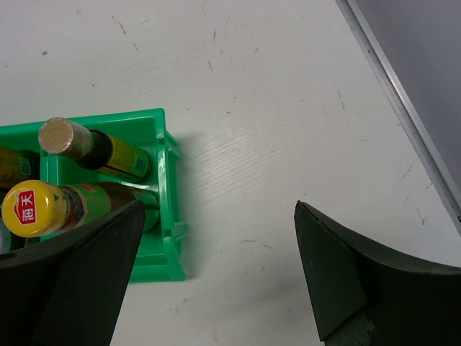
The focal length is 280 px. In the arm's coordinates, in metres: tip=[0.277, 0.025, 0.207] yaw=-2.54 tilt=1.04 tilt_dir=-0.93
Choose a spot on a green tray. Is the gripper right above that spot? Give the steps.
Green tray: at (141, 127)
Where the gripper would land: (237, 215)
Offset right in the image ≈ -0.099 m
Offset up in the image ≈ 0.090 m
Image right, in the arm's axes = (cos(yaw), sin(yaw)) = (cos(-2.54), sin(-2.54)) = (-0.824, -0.566)
Image up, in the arm's axes = (-sin(yaw), cos(yaw)) = (0.566, -0.824)
Move = offset right × image right + offset up × image up = -0.099 × (-0.824, -0.566) + 0.090 × (0.566, -0.824) = (0.133, -0.018) m
New position = tip + move = (0.277, 0.025) + (0.133, -0.018) = (0.410, 0.007) m
Distance to move = √(0.133² + (-0.018)²) = 0.134 m
Lined up (within 0.02 m)? 0.134 ≥ 0.02, so no
